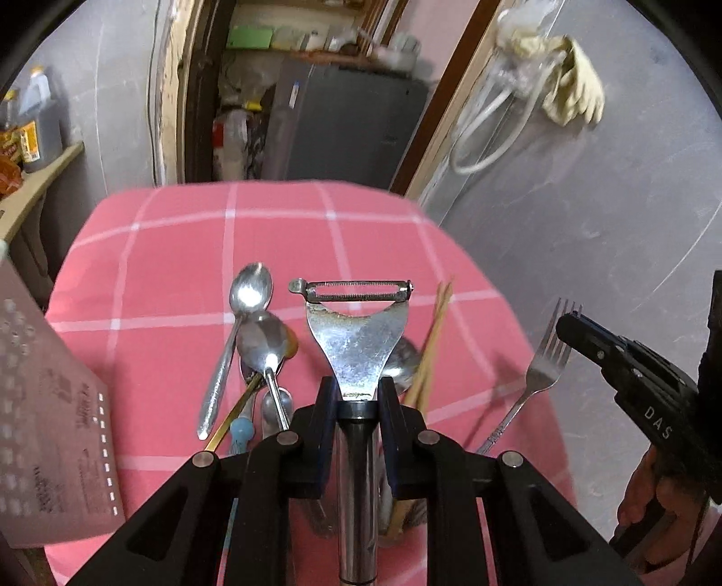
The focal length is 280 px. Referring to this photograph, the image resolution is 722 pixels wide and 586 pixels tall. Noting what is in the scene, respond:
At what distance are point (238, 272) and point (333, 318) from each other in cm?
12.4

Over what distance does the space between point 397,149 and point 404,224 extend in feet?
3.12

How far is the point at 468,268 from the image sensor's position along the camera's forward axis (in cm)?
30.4

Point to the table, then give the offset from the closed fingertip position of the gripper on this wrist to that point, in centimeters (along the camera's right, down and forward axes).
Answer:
[181,253], offset (-15.4, -8.9, 7.6)

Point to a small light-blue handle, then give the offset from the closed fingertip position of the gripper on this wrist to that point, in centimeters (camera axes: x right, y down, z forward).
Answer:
[242, 428], offset (-7.3, 3.8, 2.7)

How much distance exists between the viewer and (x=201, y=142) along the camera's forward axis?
1003mm

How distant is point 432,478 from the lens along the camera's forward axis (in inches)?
2.52

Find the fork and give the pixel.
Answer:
(537, 374)

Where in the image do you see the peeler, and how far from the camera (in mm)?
(357, 334), 130 mm

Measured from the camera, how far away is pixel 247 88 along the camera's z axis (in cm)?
119.5

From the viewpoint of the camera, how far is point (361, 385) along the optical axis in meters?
0.12

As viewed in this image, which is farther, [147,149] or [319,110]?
[319,110]

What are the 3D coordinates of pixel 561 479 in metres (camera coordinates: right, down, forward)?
(0.202, 0.163, 0.183)

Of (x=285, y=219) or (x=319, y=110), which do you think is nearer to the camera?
(x=285, y=219)

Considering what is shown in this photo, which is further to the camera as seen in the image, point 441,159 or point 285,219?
point 441,159

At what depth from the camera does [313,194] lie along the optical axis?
0.29 m

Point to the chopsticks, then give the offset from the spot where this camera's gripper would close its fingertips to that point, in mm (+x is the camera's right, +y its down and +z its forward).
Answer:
(433,343), offset (63, -12, 90)

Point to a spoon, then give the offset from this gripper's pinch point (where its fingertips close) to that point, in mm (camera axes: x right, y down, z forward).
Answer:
(245,308), offset (-85, -40, 73)

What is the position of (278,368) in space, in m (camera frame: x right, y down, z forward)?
(-0.054, 0.037, 0.187)

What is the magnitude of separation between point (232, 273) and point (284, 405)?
0.382 ft

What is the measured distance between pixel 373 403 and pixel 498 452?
151mm

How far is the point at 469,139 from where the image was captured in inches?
24.73

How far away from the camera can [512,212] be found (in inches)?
24.90
